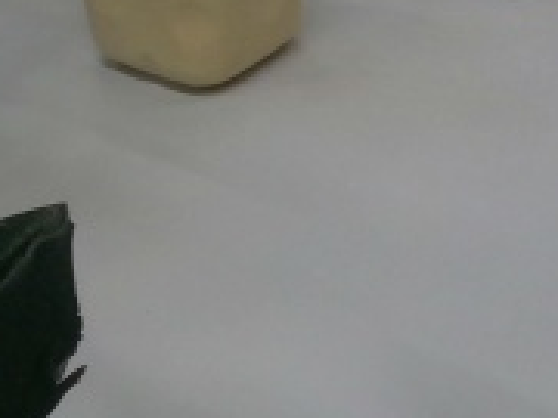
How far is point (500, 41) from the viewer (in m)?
0.336

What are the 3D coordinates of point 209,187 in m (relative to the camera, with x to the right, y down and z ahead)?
(-0.026, -0.008, 0.248)

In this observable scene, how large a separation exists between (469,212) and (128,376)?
0.125m

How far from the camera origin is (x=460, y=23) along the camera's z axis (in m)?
0.354

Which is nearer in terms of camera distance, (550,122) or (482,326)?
(482,326)

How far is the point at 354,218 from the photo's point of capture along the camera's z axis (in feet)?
0.756

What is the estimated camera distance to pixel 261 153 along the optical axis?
0.264 meters

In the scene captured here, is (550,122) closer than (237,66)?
Yes

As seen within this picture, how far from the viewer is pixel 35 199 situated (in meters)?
0.245

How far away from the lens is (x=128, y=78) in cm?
31.7

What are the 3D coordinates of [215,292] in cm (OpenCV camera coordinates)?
(-1.9, 2.5, 20.6)

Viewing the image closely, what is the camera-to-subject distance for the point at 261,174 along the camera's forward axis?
25.3 centimetres

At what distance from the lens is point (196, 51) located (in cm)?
28.5

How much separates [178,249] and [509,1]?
0.260 m

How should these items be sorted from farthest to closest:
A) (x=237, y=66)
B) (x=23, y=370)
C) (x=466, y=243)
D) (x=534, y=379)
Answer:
(x=237, y=66)
(x=466, y=243)
(x=534, y=379)
(x=23, y=370)

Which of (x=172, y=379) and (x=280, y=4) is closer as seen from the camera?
(x=172, y=379)

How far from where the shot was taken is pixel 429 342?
0.188m

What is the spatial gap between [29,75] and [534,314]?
9.86 inches

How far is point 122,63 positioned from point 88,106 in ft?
0.139

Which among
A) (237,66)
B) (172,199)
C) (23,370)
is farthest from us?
(237,66)

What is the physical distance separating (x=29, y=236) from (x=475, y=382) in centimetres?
13.2

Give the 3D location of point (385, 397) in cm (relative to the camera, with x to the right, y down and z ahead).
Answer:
(2.8, 4.9, 17.4)

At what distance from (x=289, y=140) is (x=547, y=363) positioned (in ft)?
0.433
